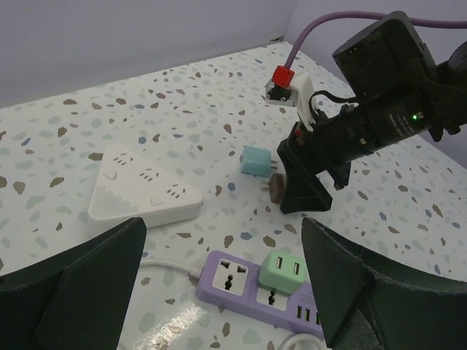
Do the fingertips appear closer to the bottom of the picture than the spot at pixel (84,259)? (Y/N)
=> N
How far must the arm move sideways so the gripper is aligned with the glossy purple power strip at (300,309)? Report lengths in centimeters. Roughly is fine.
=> right 8 cm
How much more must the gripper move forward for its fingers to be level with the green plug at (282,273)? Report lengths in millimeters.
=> ~34 mm
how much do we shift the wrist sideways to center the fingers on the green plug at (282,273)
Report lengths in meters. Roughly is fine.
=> right 0.05 m
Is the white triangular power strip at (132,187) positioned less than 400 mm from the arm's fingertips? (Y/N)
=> Y
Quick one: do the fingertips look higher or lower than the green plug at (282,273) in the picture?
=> higher
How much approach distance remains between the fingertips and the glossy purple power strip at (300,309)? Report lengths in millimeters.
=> ~16 mm
